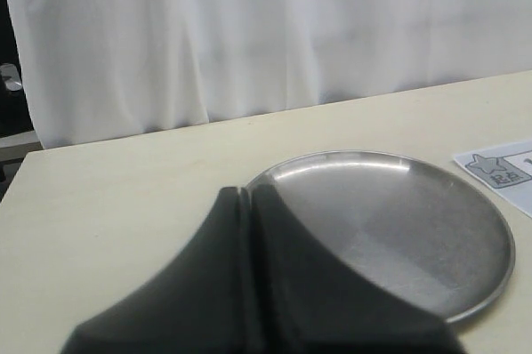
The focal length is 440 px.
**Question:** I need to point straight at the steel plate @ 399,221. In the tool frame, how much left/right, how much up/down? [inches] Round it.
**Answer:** You'd move 6 inches right and 7 inches down.

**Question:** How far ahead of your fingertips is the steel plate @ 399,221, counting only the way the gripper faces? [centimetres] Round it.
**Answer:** About 26 centimetres along the axis.

